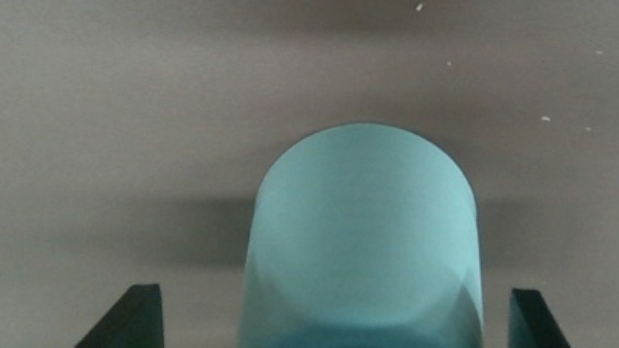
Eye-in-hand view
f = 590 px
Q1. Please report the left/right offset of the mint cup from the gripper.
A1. 0.7 cm right

